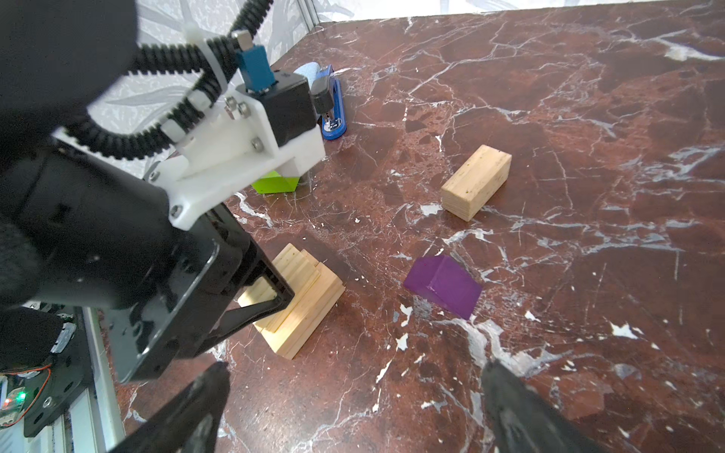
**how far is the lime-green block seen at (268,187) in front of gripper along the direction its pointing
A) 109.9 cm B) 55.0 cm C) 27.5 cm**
C

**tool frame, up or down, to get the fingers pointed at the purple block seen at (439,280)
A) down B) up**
A

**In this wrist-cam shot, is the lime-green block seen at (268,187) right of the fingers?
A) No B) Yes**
A

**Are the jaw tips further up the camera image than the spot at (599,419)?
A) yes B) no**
A

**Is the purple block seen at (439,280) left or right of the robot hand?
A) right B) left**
A

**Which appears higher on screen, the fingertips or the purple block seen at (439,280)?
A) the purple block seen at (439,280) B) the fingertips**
A

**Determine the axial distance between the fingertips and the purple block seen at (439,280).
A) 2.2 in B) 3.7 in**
B

